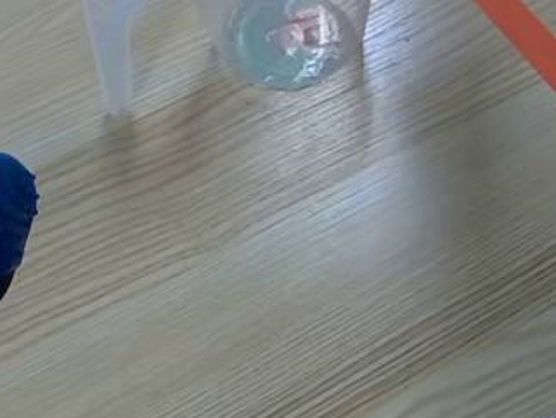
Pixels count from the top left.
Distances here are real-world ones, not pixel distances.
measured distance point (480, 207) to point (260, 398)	12.3 cm
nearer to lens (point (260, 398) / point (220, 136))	point (260, 398)
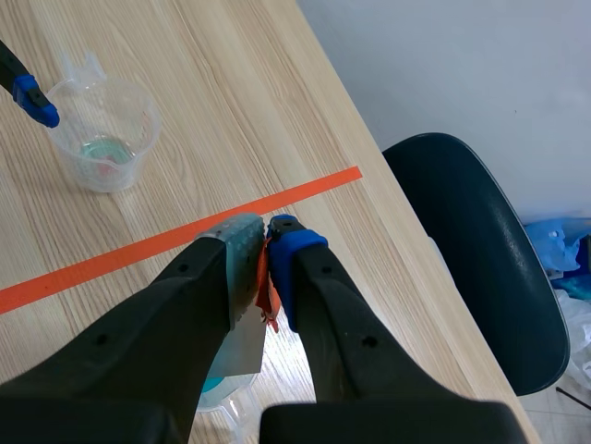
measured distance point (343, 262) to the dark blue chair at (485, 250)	24.7 cm
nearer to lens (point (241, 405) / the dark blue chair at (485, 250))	point (241, 405)
